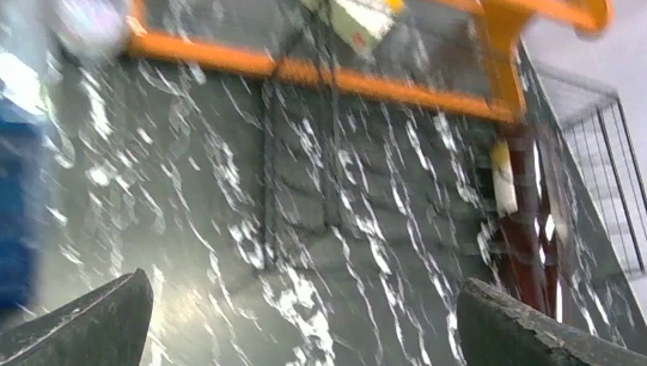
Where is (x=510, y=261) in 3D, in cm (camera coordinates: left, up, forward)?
(-22.3, -9.5, 62.1)

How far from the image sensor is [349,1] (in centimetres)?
57.6

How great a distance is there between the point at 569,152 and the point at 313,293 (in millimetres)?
493

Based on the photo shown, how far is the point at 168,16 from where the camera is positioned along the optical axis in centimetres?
51.5

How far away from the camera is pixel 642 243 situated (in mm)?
732

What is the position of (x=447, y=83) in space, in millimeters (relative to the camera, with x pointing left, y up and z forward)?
(-161, 129, 689)

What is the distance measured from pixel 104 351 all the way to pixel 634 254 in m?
0.805

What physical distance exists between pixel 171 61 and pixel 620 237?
2.143ft

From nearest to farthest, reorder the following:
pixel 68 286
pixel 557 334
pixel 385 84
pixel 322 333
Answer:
pixel 557 334 < pixel 68 286 < pixel 322 333 < pixel 385 84

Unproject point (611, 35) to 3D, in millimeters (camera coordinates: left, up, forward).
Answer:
(-405, 206, 751)

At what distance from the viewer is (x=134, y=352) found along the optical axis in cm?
13.3

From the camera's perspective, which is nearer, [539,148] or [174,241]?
[174,241]

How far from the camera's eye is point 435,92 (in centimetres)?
66.6

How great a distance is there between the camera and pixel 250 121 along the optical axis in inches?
20.35

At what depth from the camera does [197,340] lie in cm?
41.1

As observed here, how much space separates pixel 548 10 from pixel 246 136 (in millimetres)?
341

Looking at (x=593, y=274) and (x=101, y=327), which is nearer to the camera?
(x=101, y=327)

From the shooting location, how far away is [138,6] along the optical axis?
45.8 cm

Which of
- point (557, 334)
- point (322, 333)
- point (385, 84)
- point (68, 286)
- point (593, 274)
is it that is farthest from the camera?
point (593, 274)

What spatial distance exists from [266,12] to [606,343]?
0.544m

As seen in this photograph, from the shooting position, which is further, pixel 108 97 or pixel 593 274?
pixel 593 274

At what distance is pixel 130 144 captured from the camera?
0.447m

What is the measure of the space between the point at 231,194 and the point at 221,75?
125mm
